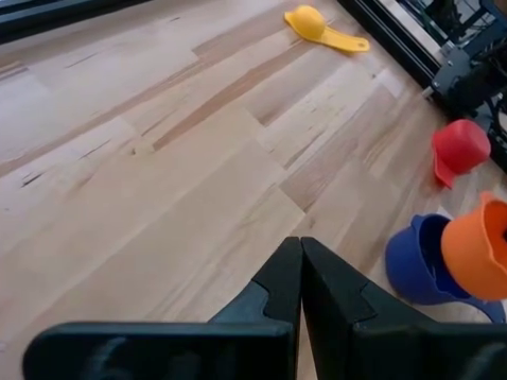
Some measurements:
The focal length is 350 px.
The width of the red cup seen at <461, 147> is 9.3 cm.
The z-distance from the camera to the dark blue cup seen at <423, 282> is 31.4 cm.
